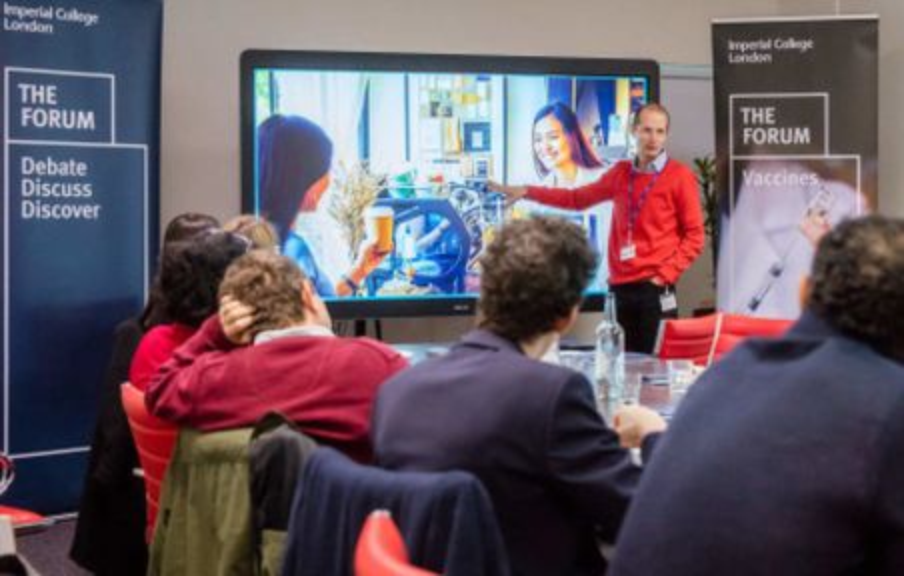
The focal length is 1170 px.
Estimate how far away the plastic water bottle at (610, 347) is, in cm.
311.8
